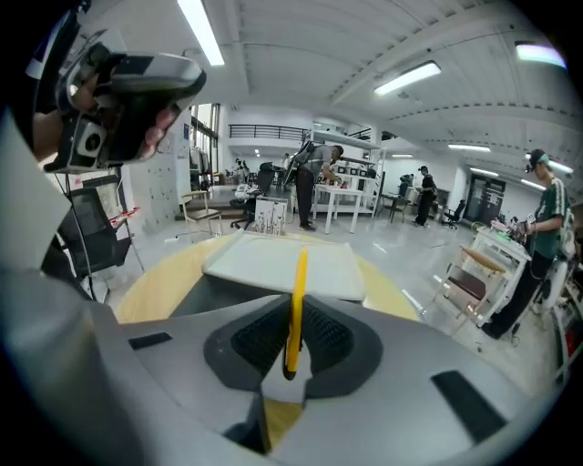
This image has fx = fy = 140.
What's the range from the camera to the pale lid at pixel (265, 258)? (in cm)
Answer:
24.5 cm
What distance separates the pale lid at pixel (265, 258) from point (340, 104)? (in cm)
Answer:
423.5 cm
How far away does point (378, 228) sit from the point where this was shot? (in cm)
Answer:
274.0 cm
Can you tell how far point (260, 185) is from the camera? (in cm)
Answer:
228.3 cm
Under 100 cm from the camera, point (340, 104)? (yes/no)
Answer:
no
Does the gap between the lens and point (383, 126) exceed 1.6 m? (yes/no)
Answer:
yes
